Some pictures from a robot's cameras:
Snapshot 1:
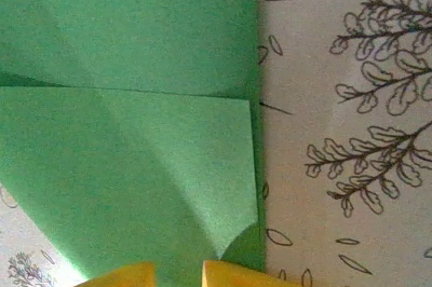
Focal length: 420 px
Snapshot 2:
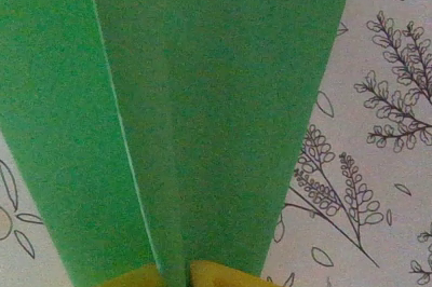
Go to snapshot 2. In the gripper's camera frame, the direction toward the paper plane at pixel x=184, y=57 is up.
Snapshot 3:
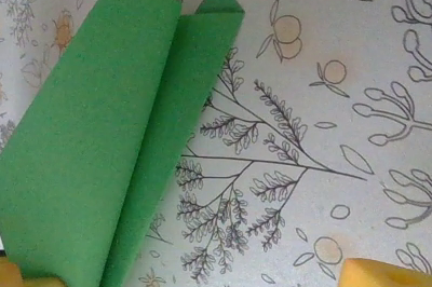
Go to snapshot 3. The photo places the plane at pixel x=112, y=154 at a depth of 15.5 cm.
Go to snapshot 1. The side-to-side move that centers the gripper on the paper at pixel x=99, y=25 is 1.8 cm to the left.
